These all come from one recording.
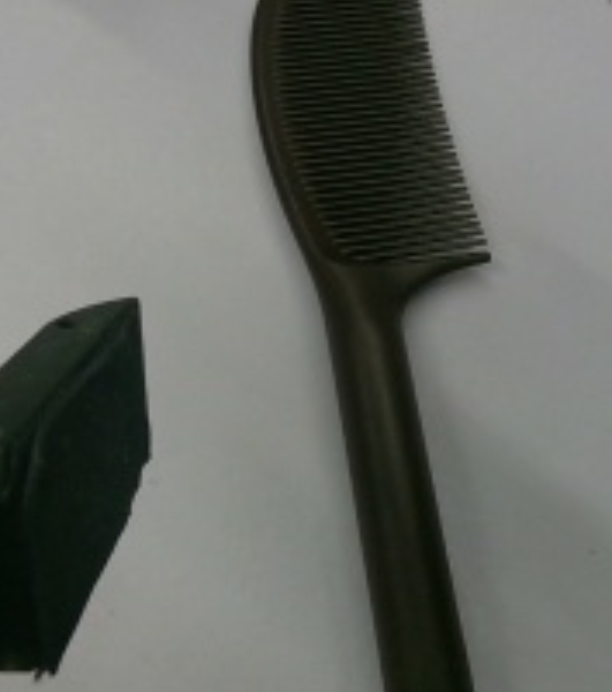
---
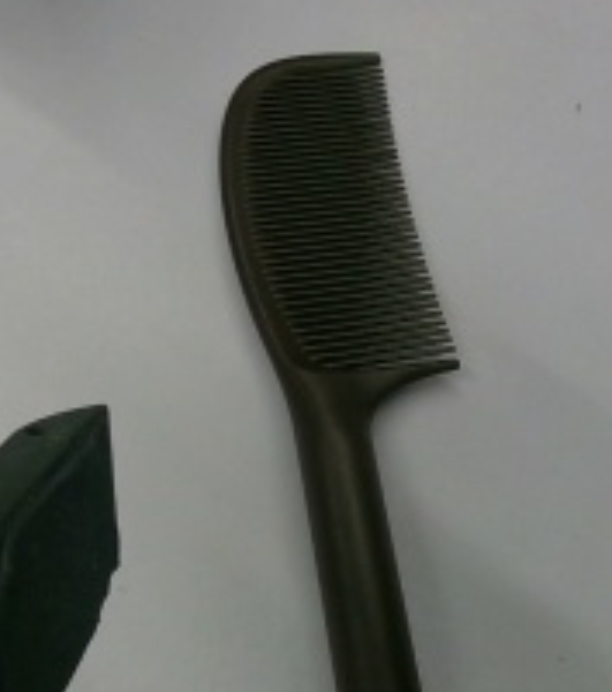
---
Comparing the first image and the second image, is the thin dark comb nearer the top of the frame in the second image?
No.
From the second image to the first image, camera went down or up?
Down.
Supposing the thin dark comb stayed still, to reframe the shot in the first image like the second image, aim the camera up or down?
Up.
